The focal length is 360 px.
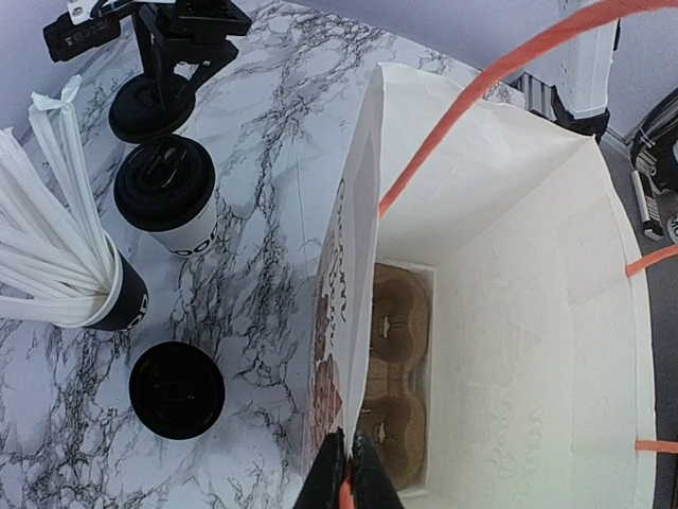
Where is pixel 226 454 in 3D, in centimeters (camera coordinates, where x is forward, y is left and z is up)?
(30.0, 11.5, -18.6)

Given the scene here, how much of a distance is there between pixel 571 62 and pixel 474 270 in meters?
0.260

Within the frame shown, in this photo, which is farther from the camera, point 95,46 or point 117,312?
point 117,312

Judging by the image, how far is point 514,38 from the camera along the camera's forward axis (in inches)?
20.54

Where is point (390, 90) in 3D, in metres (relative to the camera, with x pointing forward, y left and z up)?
(0.154, -0.021, 0.080)

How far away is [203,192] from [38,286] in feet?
0.524

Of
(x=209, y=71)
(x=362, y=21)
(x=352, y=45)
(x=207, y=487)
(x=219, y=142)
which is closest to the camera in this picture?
(x=209, y=71)

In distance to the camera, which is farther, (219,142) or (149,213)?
(219,142)

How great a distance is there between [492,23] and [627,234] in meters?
0.568

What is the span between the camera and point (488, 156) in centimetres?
19.3

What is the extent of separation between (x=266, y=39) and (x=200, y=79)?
0.312m

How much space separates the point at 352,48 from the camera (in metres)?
0.506

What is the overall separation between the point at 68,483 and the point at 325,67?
63.2 cm

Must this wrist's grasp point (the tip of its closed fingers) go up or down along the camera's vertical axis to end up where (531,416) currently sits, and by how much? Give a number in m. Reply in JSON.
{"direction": "down", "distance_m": 0.043}

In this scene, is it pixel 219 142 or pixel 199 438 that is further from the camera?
pixel 219 142

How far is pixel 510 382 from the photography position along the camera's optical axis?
0.218 metres

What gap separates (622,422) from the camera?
12.4cm

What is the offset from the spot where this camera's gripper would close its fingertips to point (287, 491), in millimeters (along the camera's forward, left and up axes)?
(204, 57, -170)

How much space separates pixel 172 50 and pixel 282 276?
0.240 meters

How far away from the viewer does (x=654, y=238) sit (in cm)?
49.5

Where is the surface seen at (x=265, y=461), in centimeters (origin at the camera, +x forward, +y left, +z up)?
(30.4, 7.7, -19.3)

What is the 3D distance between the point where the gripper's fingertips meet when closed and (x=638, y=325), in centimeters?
14.4

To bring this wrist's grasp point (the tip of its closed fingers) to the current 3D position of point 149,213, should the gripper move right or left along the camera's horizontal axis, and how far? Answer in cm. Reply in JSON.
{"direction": "left", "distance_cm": 15.1}

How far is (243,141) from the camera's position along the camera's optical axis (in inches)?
16.30

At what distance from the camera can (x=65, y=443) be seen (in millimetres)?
266

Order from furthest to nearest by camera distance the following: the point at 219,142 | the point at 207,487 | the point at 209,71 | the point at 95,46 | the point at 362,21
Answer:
the point at 362,21 > the point at 219,142 > the point at 207,487 > the point at 209,71 > the point at 95,46

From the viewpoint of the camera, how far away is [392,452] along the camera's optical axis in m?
0.303
